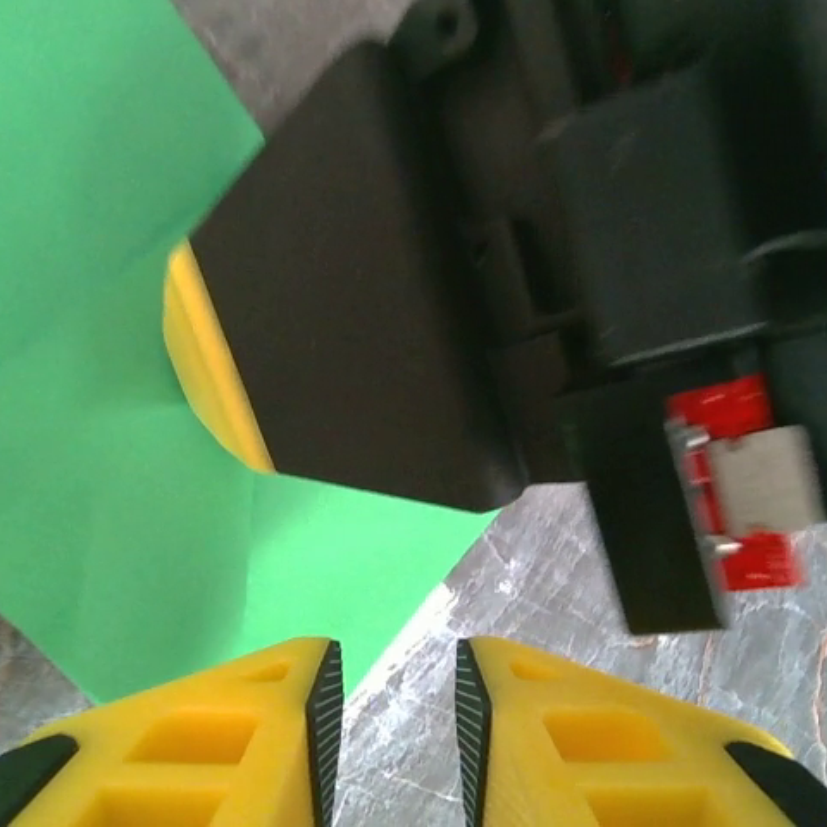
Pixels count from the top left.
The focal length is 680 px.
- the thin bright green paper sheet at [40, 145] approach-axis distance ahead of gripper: 6.0 cm.
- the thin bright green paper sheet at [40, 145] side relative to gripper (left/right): Left.
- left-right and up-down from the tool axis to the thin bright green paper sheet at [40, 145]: 6.5 cm left; 6.3 cm up.
